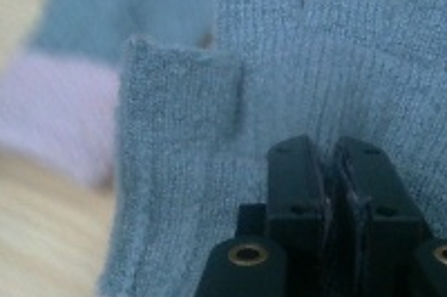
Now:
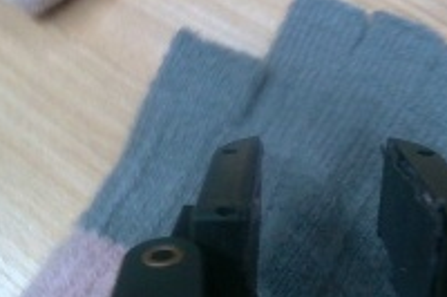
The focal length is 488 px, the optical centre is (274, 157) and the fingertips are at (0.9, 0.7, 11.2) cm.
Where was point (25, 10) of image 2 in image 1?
[88, 186]
